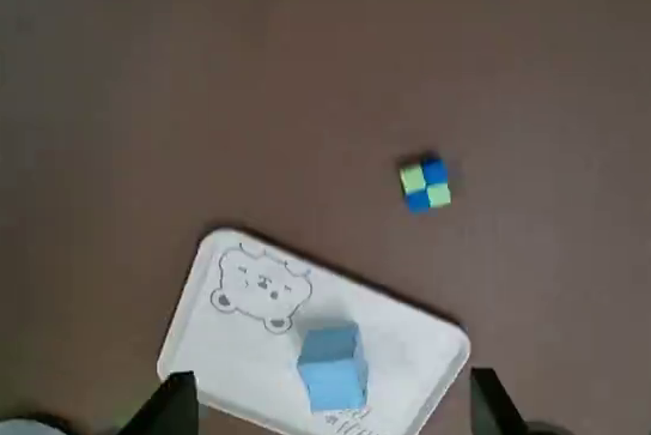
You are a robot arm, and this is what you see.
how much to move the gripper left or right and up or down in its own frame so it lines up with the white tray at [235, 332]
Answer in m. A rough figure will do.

left 0.13 m; down 0.12 m

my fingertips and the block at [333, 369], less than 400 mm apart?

yep

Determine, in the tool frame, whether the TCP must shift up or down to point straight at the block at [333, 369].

down

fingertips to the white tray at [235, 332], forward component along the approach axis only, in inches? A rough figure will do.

approximately 13 in

